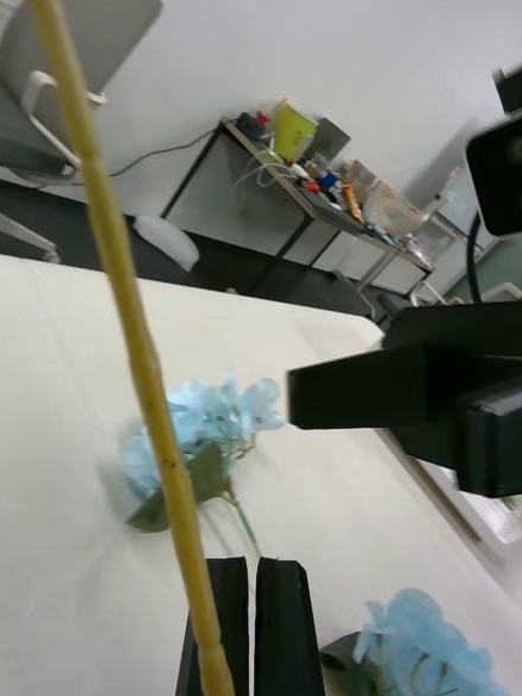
[INFO] the point at 192,186 depth from viewpoint: 8.3 feet
[INFO] the point at 399,477 depth beyond the point at 304,480: 0.5 feet
[INFO] which farther the point at 159,223 vs the point at 355,578: the point at 159,223
[INFO] the point at 290,4 distance from viewpoint: 6.6 feet
